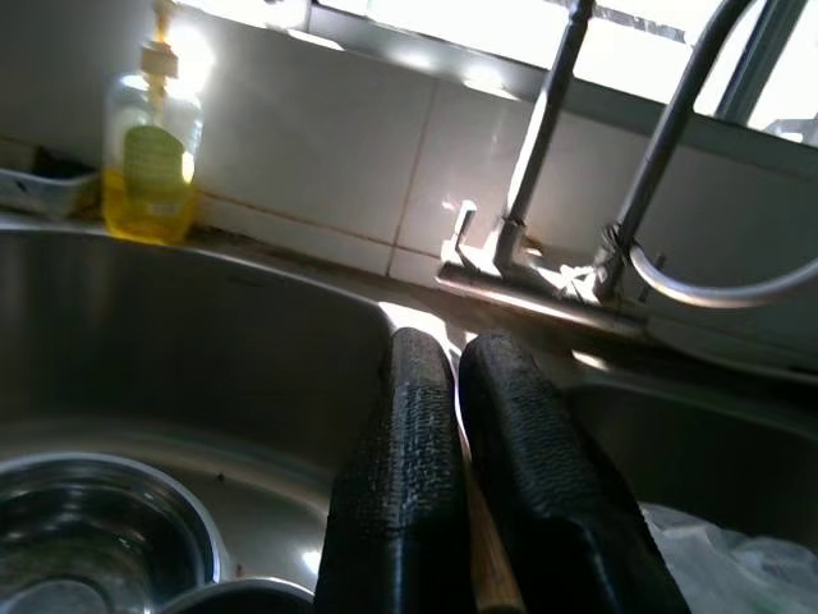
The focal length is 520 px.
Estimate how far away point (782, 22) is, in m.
0.50
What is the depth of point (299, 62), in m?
0.45
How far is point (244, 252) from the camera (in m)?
0.48
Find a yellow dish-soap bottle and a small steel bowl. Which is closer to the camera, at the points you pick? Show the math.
Yellow dish-soap bottle: at (155, 111), depth ≈ 41.2 cm
Small steel bowl: at (104, 536), depth ≈ 33.9 cm
Compare the depths: 33.9 < 41.2
Closer to the camera: small steel bowl
